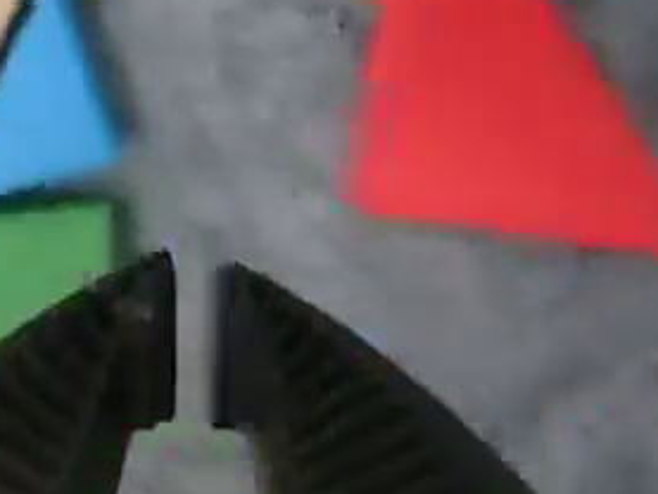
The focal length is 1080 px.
When you look at this photo, can you tell me which of the two, the point at 571,281 or the point at 5,1, is positioned farther away from the camera that took it?
Answer:
the point at 571,281
Let me know the depth of the red triangle at 500,84.
Answer:
187 mm
Report the depth value at the point at 195,262.
Answer:
197 mm
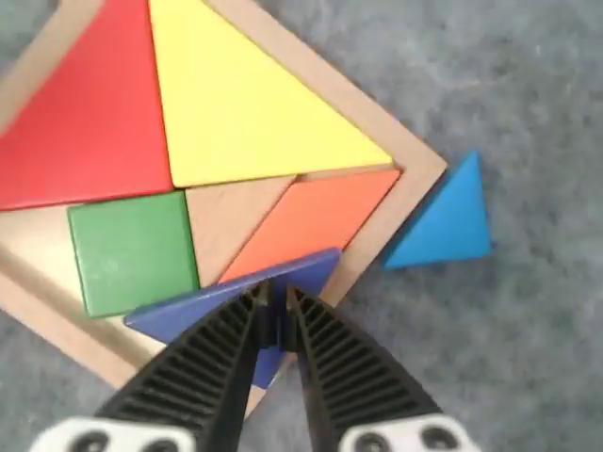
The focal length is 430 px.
Let me know the depth of the red large triangle at 86,113.
Answer:
130 mm
Report the depth value at the light blue small triangle at 448,221.
Answer:
136 mm
